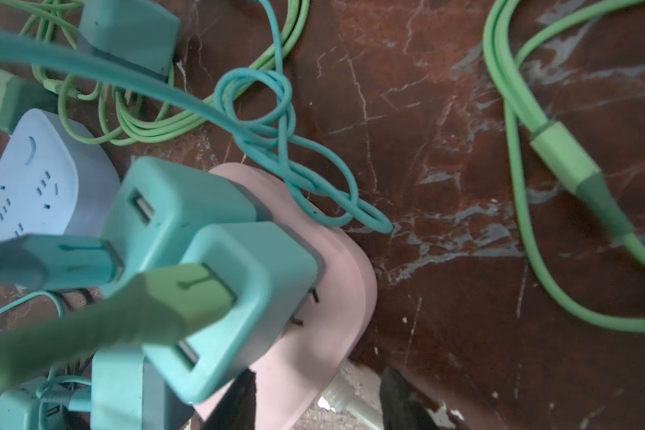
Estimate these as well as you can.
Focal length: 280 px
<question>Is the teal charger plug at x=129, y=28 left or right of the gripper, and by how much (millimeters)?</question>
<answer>left 99 millimeters</answer>
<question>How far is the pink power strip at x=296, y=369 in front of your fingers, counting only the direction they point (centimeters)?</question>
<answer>about 1.1 centimeters</answer>
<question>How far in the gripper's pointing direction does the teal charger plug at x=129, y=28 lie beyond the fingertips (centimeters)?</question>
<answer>about 12.0 centimeters</answer>
